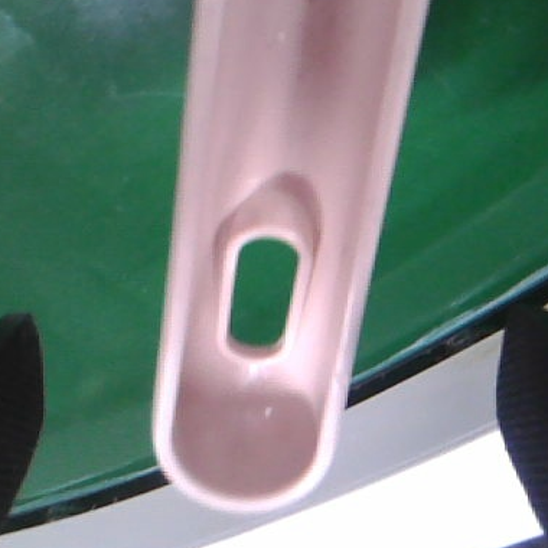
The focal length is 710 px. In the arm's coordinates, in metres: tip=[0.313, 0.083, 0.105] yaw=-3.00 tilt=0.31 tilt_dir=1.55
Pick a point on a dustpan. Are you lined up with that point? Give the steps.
Dustpan: at (290, 82)
Going straight down, the gripper lands at: (274, 334)
Offset right in the picture ≈ 0.001 m
Offset up in the picture ≈ 0.027 m
Picture right, in the arm's axes = (cos(yaw), sin(yaw)) = (cos(-3.00), sin(-3.00)) = (-0.990, -0.141)
Picture up, in the arm's axes = (-sin(yaw), cos(yaw)) = (0.141, -0.990)
Move = offset right · picture right + offset up · picture up = 0.001 · (-0.990, -0.141) + 0.027 · (0.141, -0.990) = (0.003, -0.027) m
Goal = tip + move = (0.313, 0.083) + (0.003, -0.027) = (0.316, 0.056) m
Distance to move = √(0.003² + (-0.027)²) = 0.027 m
Lined up (within 0.02 m)? 0.027 ≥ 0.02, so no
